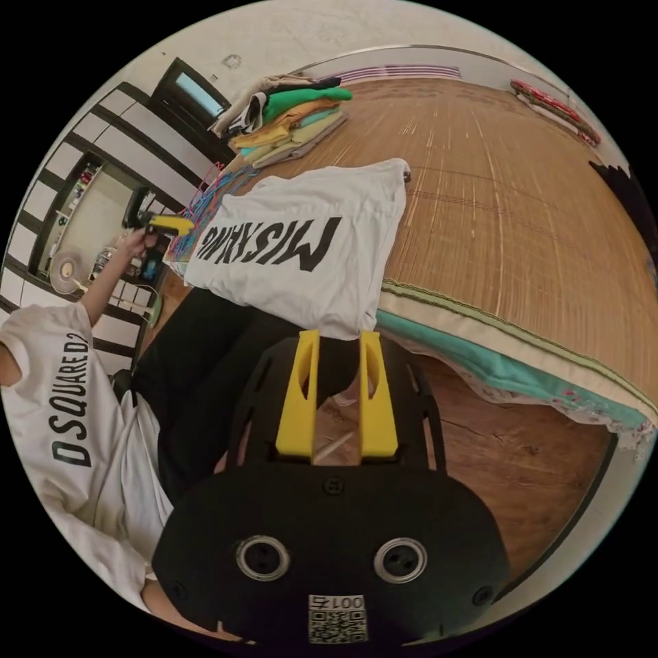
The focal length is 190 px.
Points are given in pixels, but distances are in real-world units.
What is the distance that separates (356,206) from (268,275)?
5.85 inches

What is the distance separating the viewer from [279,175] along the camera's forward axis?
42.3cm

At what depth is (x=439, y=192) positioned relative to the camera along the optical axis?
0.220 metres

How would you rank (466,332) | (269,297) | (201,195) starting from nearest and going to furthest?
(466,332) → (269,297) → (201,195)

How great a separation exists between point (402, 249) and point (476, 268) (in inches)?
3.67

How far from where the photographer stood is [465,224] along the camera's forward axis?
192mm

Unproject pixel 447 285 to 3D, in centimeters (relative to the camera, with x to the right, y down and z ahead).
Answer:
(13.2, -5.5, 18.6)

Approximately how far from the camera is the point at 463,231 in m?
0.191

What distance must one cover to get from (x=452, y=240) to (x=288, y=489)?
274 millimetres

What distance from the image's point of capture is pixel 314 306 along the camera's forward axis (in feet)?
0.644

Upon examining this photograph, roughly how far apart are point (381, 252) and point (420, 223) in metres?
0.088

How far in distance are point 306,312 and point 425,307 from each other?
130mm

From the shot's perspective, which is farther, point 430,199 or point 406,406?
point 430,199

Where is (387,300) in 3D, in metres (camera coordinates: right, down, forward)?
(0.066, -0.039, 0.209)

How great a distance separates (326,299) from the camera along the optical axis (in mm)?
194

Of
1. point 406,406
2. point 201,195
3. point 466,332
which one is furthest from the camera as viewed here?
point 201,195

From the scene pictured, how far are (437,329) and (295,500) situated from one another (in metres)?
0.198

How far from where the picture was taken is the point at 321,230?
0.743 feet

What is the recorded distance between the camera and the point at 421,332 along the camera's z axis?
0.647 feet

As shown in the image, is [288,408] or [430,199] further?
[430,199]

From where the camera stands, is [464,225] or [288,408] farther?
[464,225]

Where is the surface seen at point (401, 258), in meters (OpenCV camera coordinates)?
(0.088, -0.093, 0.213)

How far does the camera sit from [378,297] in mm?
197
